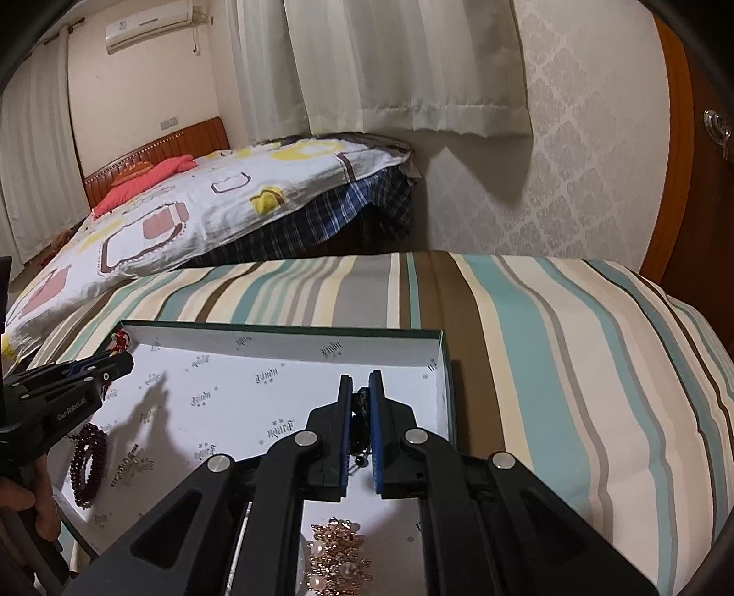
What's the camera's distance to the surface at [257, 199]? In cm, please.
About 60.4 cm.
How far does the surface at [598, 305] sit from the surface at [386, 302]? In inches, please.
About 8.7 in.
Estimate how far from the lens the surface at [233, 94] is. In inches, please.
About 60.9 in.
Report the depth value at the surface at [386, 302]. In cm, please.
About 24.5 cm.
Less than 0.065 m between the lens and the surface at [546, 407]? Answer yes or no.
No.
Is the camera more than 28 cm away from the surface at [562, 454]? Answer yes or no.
No.
